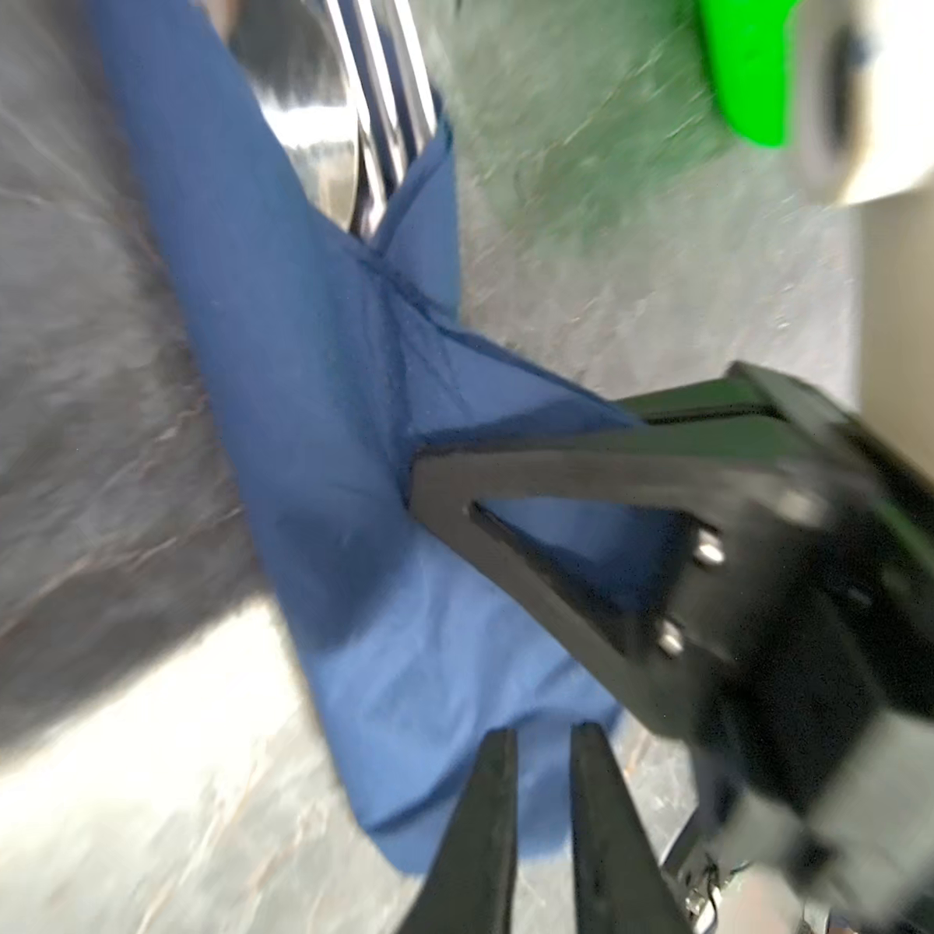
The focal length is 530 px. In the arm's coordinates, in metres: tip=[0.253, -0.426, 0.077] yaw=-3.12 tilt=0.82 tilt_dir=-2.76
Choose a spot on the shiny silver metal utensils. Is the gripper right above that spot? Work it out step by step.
Shiny silver metal utensils: pixel (303, 121)
Going straight down, the gripper lands at: (383, 651)
Gap right in the picture ~ -0.010 m
Gap up in the picture ~ 0.108 m
Picture right, in the arm's axes = (cos(yaw), sin(yaw)) = (cos(-3.12), sin(-3.12)) = (-1.000, -0.022)
Picture up, in the arm's axes = (-sin(yaw), cos(yaw)) = (0.022, -1.000)
Move = gap right * picture right + gap up * picture up = -0.010 * (-1.000, -0.022) + 0.108 * (0.022, -1.000) = (0.012, -0.108) m
Target = tip + move = (0.253, -0.426) + (0.012, -0.108) = (0.265, -0.534) m
Length of the move = sqrt(0.012**2 + (-0.108)**2) = 0.109 m
Lined up (within 0.02 m)? 0.109 >= 0.02, so no
